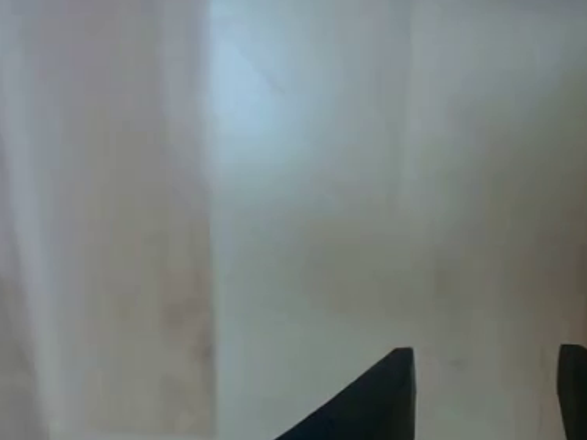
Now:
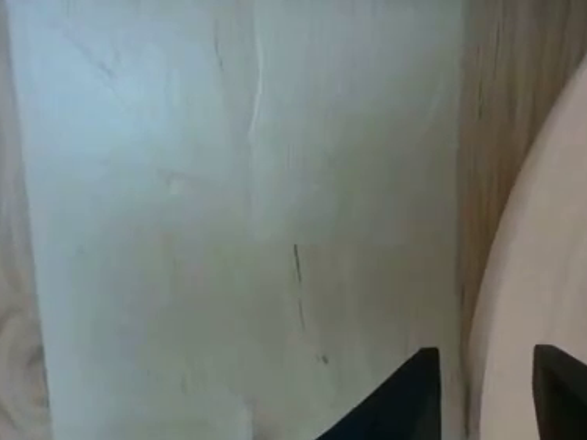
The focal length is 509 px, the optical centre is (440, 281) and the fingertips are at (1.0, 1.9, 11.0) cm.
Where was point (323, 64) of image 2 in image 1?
[473, 74]
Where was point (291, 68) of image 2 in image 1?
[443, 79]
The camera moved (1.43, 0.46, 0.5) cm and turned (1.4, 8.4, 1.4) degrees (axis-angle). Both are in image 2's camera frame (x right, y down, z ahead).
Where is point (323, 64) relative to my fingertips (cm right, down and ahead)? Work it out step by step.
Same point in image 1: (473, 74)
Lens distortion: small
Corrected for the turn = (473, 74) rotated by (-1.4, -8.4, -1.4) degrees = (393, 88)
Shift in x = 393 - 323 = 70 px
Pixels from centre = 393 - 440 = -47 px
Depth = (focal length × move right - pixels from centre × move ahead) / shift = (509 × 1.43 - (-47) × 0.5) / 70 = (727.87 - (-23.5)) / 70 = 751.37 / 70 = 10.7 cm
Right of the camera = (x - centre x) × depth / focal length = (323 - 440) × 10.7 / 509 = -2.5 cm
Down from the camera = (y - centre y) × depth / focal length = (64 - 281) × 10.7 / 509 = -4.6 cm
Offset = (right, down, depth) - fingertips = (-2.5, -4.6, 10.7) - (1.0, 1.9, 11.0) = (-3.5, -6.5, -0.3) cm
Between the fingers? no
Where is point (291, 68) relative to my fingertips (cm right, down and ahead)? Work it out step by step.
Same point in image 1: (443, 79)
Lens distortion: small
Corrected for the turn = (443, 79) rotated by (-1.4, -8.4, -1.4) degrees = (363, 92)
Shift in x = 363 - 291 = 72 px
Pixels from centre = 363 - 440 = -77 px
Depth = (focal length × move right - pixels from centre × move ahead) / shift = (509 × 1.43 - (-77) × 0.5) / 72 = (727.87 - (-38.5)) / 72 = 766.37 / 72 = 10.6 cm
Right of the camera = (x - centre x) × depth / focal length = (291 - 440) × 10.6 / 509 = -3.1 cm
Down from the camera = (y - centre y) × depth / focal length = (68 - 281) × 10.6 / 509 = -4.4 cm
Offset = (right, down, depth) - fingertips = (-3.1, -4.4, 10.6) - (1.0, 1.9, 11.0) = (-4.1, -6.3, -0.4) cm
Between the fingers? no
